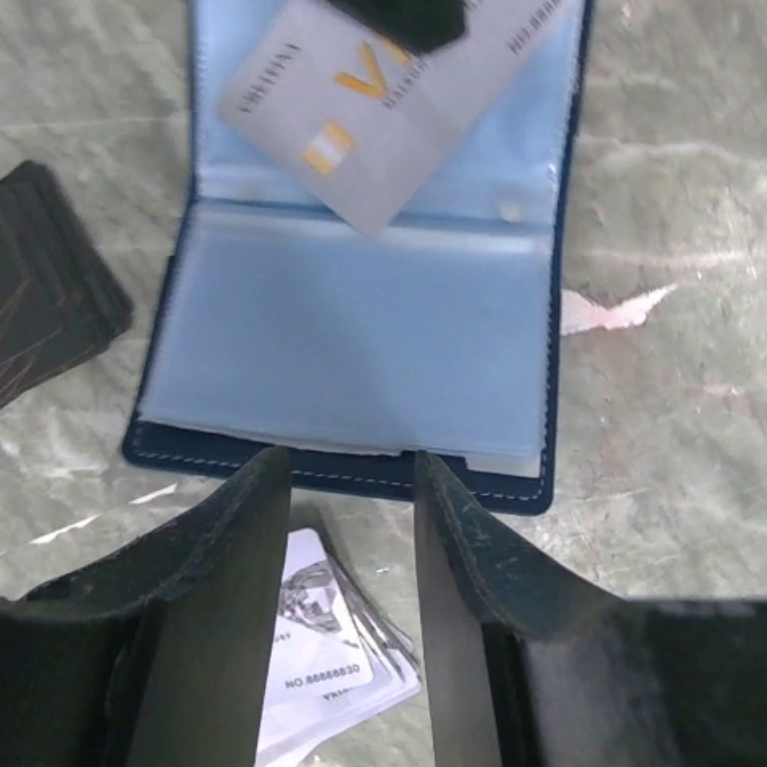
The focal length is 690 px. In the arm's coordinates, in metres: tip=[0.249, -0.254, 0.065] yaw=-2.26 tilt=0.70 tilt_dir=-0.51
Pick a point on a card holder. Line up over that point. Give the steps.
Card holder: pixel (350, 347)
Spot straight below the gripper: (364, 448)
Gap right in the picture ≈ -0.006 m
Gap up in the picture ≈ 0.023 m
Picture right, in the arm's axes = (cos(yaw), sin(yaw)) = (cos(-2.26), sin(-2.26)) = (-0.636, -0.772)
Picture up, in the arm's axes = (-sin(yaw), cos(yaw)) = (0.772, -0.636)
Move = gap right * picture right + gap up * picture up = -0.006 * (-0.636, -0.772) + 0.023 * (0.772, -0.636) = (0.022, -0.010) m
Goal = tip + move = (0.249, -0.254) + (0.022, -0.010) = (0.271, -0.264) m
Distance to move = sqrt(0.022^2 + (-0.010)^2) = 0.024 m
Lined up before the move (within 0.02 m)? 0.024 >= 0.02, so no
